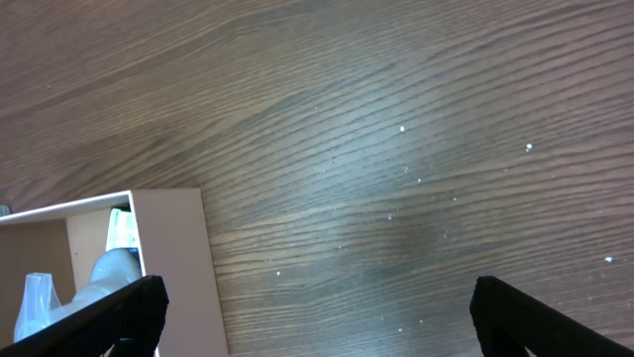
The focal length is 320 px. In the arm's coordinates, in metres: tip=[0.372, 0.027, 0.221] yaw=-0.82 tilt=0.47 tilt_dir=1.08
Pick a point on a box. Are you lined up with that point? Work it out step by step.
Box: pixel (52, 236)
Where the gripper would land: (353, 216)
Error right in the image ≈ -0.342 m
Error up in the image ≈ -0.030 m
Image right, in the arm's axes = (cos(yaw), sin(yaw)) = (cos(-0.82), sin(-0.82)) = (0.682, -0.731)
Image up, in the arm's axes = (-sin(yaw), cos(yaw)) = (0.731, 0.682)
Move = error right · image right + error up · image up = -0.342 · (0.682, -0.731) + (-0.030) · (0.731, 0.682) = (-0.255, 0.230) m
New position = tip + move = (0.372, 0.027) + (-0.255, 0.230) = (0.117, 0.257) m
Distance to move = √((-0.255)² + 0.230²) = 0.343 m
Lined up (within 0.02 m)? 0.343 ≥ 0.02, so no
